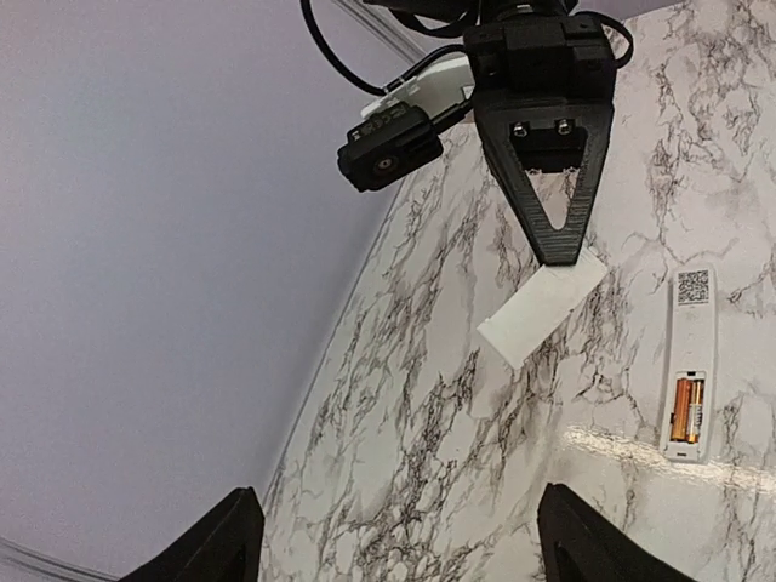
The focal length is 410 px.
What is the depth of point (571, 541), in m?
0.072
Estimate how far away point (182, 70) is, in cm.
55.4
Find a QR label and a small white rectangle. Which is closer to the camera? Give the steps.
QR label: pixel (694, 284), depth ≈ 25.6 cm
Small white rectangle: pixel (535, 312), depth ≈ 16.9 cm
Compare the depths: 16.9 < 25.6
Answer: small white rectangle
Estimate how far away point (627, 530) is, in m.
0.232
